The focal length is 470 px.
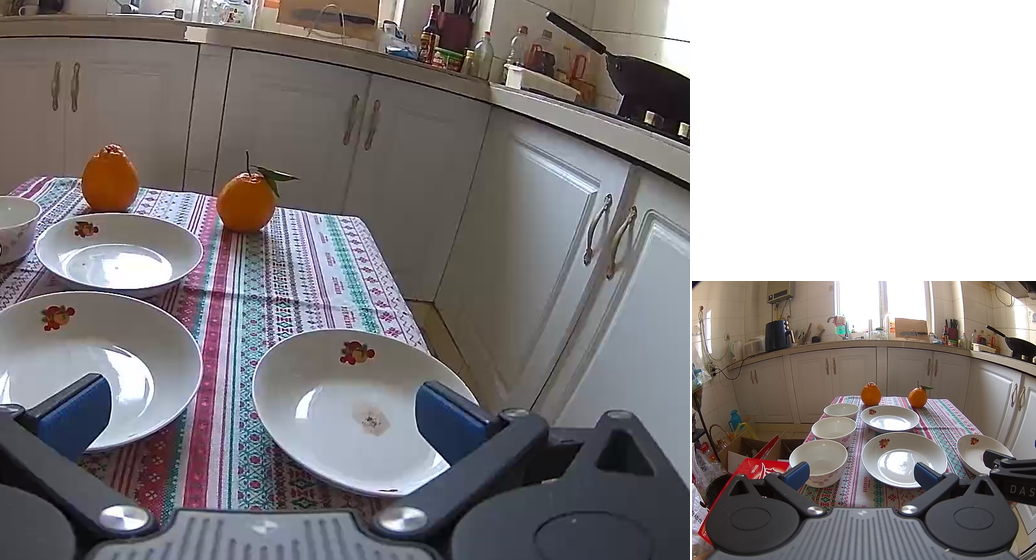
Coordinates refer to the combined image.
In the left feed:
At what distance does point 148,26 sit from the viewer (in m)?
1.021

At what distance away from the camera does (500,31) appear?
4.601ft

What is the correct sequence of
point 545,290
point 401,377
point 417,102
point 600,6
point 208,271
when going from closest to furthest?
point 401,377 < point 208,271 < point 545,290 < point 417,102 < point 600,6

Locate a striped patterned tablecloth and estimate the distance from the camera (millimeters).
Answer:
[313,269], 597 millimeters

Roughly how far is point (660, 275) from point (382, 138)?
33.63 inches

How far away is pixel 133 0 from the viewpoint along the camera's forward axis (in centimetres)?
129.0

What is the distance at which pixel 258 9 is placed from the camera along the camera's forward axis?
1460 millimetres

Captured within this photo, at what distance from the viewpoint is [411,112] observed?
1279 mm

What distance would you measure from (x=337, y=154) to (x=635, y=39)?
1.138 metres

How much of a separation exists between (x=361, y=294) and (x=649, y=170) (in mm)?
595

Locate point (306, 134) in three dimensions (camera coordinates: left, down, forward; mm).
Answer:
(100, -403, 1268)

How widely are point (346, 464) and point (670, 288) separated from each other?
0.651m

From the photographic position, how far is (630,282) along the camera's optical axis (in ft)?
2.475

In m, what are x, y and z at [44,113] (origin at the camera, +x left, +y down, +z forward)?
(0.838, -0.484, 1.095)

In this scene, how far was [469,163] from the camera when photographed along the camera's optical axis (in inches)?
54.22

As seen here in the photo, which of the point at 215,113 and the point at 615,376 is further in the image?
the point at 215,113

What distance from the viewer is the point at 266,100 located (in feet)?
3.950

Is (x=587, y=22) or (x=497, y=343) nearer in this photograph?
(x=497, y=343)
